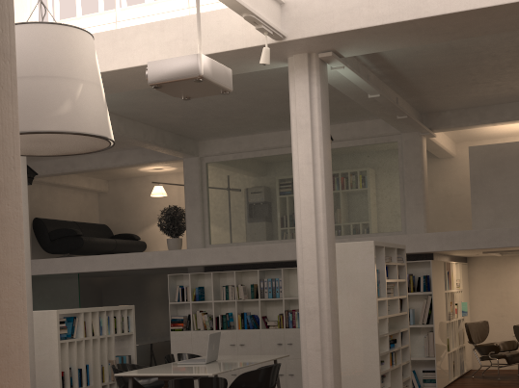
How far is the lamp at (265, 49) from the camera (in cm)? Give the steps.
Endpoints: (266, 35), (266, 66)
Real size: about 34.5 cm
Size in the image = 66 - 35 = 31 px
Focal length: about 860 px
Depth = focal length * real size / size in the image = 860 * 34.5 / 31 = 957.1 cm
